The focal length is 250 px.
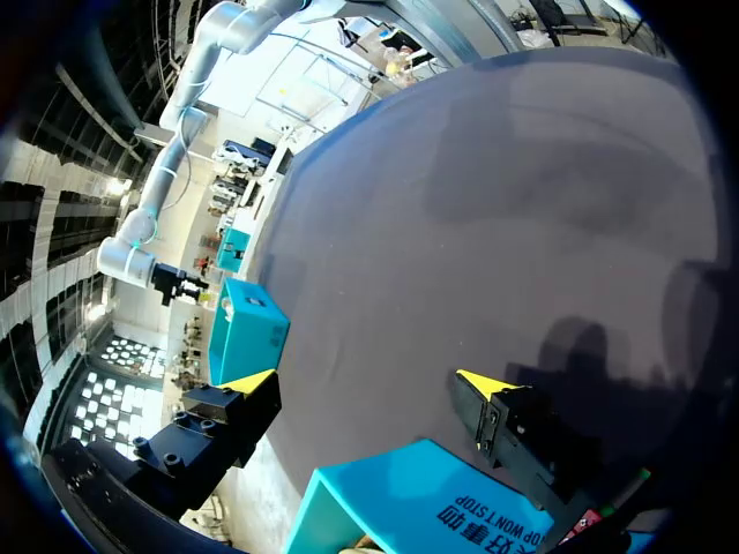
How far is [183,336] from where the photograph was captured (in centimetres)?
627.5

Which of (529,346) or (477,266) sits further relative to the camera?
(477,266)

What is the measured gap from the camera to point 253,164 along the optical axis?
3.548 metres

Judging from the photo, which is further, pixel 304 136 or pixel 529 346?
pixel 304 136

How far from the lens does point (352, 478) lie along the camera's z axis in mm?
139

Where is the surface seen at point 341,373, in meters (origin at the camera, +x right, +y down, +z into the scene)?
(-0.041, 0.143, 0.365)

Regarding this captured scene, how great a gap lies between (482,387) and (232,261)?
170.4 centimetres

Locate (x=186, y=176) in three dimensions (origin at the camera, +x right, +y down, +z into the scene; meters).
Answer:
(-5.321, -3.144, 5.219)

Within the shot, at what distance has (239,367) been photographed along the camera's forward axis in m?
0.483

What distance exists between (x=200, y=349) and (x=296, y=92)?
7.761 metres

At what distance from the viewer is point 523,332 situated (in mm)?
189

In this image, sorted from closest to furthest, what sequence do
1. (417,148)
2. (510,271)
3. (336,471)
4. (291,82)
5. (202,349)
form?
(336,471) → (510,271) → (417,148) → (291,82) → (202,349)

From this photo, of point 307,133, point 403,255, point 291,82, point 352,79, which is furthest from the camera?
point 307,133

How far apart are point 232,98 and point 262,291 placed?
181.8 centimetres

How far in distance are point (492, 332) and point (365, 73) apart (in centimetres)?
394.0

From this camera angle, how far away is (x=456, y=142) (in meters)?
0.308

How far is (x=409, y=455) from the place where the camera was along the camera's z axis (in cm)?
18.5

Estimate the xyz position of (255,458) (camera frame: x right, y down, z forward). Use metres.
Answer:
(-0.341, 0.540, 0.546)

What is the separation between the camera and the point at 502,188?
0.239 metres

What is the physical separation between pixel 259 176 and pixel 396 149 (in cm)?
465.2

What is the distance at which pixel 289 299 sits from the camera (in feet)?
1.925

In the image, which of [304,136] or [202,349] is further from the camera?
[202,349]

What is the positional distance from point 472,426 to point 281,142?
4.479m
